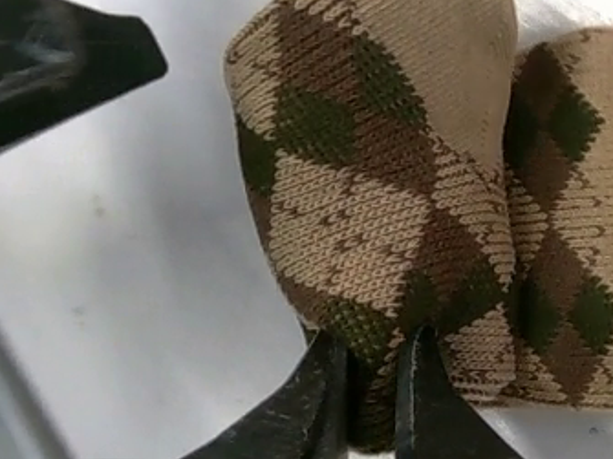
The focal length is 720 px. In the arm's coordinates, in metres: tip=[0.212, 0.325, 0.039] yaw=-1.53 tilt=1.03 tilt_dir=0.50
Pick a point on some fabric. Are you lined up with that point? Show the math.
Fabric: pixel (458, 185)
Spot straight below the gripper: (462, 326)
Error right in the picture ≈ 0.022 m
Error up in the picture ≈ 0.030 m
Picture right, in the arm's axes = (cos(yaw), sin(yaw)) = (cos(-1.53), sin(-1.53)) = (0.041, -0.999)
Picture up, in the arm's axes = (-sin(yaw), cos(yaw)) = (0.999, 0.041)
Move = error right * picture right + error up * picture up = 0.022 * (0.041, -0.999) + 0.030 * (0.999, 0.041) = (0.031, -0.021) m
New position = tip + move = (0.212, 0.325) + (0.031, -0.021) = (0.243, 0.304) m
Length of the move = sqrt(0.031^2 + (-0.021)^2) = 0.037 m
Lined up (within 0.02 m)? 0.037 >= 0.02, so no
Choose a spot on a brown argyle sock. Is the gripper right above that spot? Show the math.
Brown argyle sock: pixel (368, 79)
Spot straight below the gripper: (462, 326)
Error right in the picture ≈ 0.014 m (as if seen from straight overhead; perspective puts the point's pixel left of the landing spot)
Error up in the picture ≈ 0.047 m
Picture right, in the arm's axes = (cos(yaw), sin(yaw)) = (cos(-1.53), sin(-1.53)) = (0.041, -0.999)
Picture up, in the arm's axes = (-sin(yaw), cos(yaw)) = (0.999, 0.041)
Move = error right * picture right + error up * picture up = 0.014 * (0.041, -0.999) + 0.047 * (0.999, 0.041) = (0.048, -0.012) m
New position = tip + move = (0.212, 0.325) + (0.048, -0.012) = (0.260, 0.313) m
Length of the move = sqrt(0.048^2 + (-0.012)^2) = 0.049 m
Lined up (within 0.02 m)? 0.049 >= 0.02, so no
